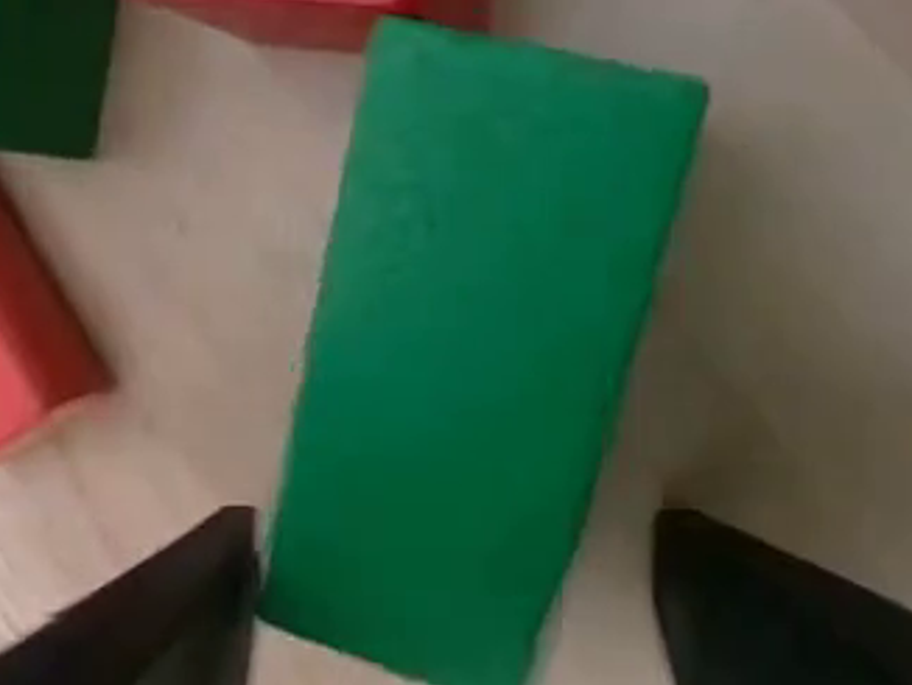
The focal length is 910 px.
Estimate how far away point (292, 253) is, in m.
0.116
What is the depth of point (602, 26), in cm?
10.0
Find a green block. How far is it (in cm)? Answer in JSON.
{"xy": [524, 143], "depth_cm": 7.5}
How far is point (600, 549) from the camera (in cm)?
11.1
